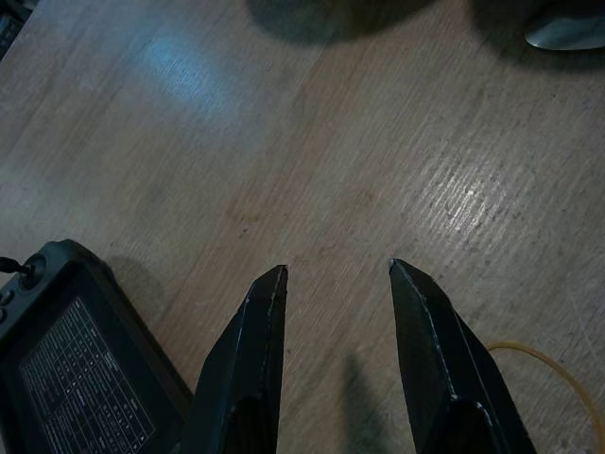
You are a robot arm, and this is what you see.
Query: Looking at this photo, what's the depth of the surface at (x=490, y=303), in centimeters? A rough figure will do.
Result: 14 centimeters
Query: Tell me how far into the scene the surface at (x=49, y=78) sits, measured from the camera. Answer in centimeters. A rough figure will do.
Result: 37 centimeters
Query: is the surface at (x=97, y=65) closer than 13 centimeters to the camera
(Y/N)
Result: N
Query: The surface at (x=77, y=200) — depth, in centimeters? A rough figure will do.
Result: 28 centimeters
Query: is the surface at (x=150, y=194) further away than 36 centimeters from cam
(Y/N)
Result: N
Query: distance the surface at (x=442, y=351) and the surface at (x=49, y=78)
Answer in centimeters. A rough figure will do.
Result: 43 centimeters
